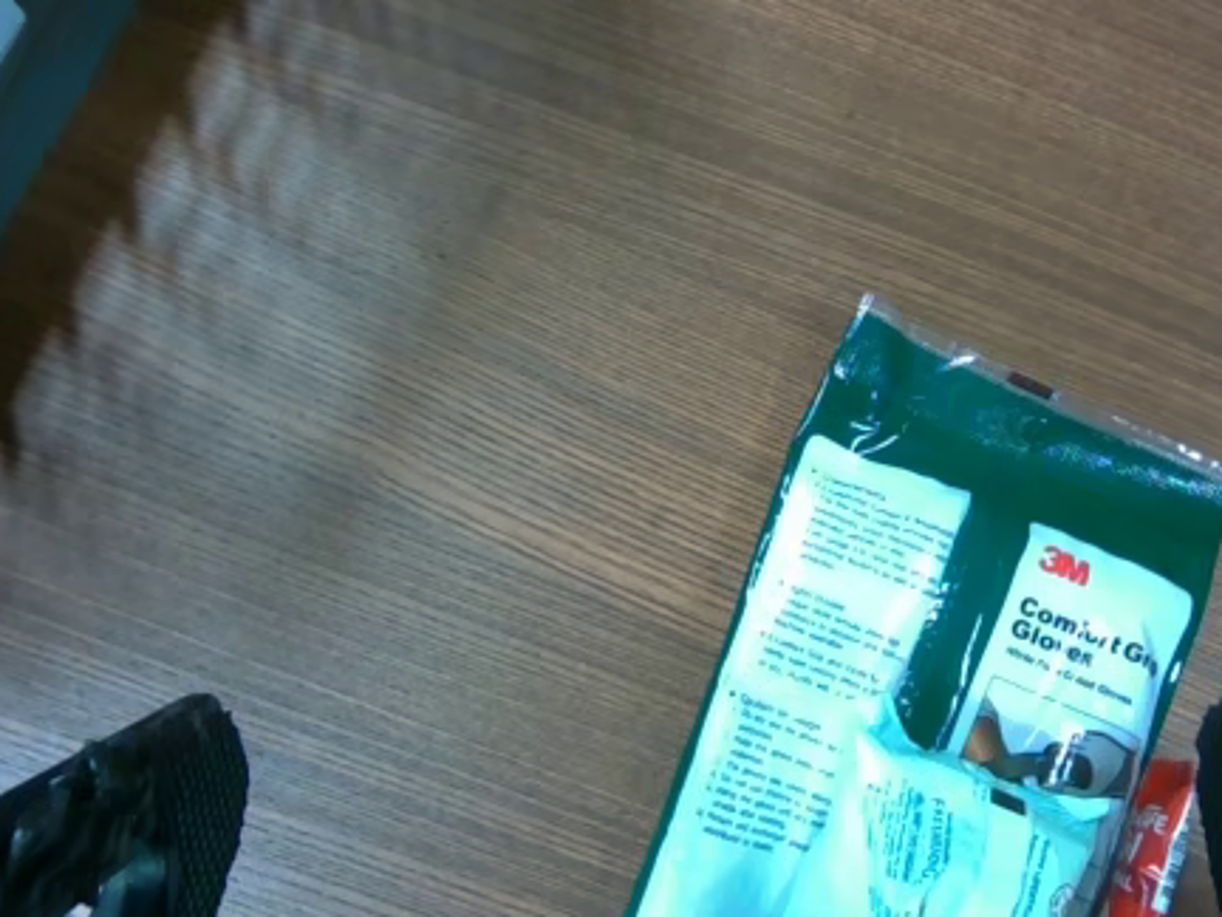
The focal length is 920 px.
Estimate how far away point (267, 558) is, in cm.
26.7
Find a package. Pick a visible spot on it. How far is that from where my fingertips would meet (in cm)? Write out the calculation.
Where the fingertips would meet: at (715, 747), depth ≈ 9.5 cm
Package: at (951, 675), depth ≈ 26.5 cm
Forward = object depth - fingertip depth = 26.5 - 9.5 = 17.0 cm
Right of the fingertips ≈ 6.6 cm
Down from the fingertips ≈ 3.9 cm
Distance = √(forward² + right² + down²) = √(17.0² + 6.6² + 3.9²) = 18.6 cm
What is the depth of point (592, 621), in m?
0.27
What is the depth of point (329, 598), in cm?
26.7
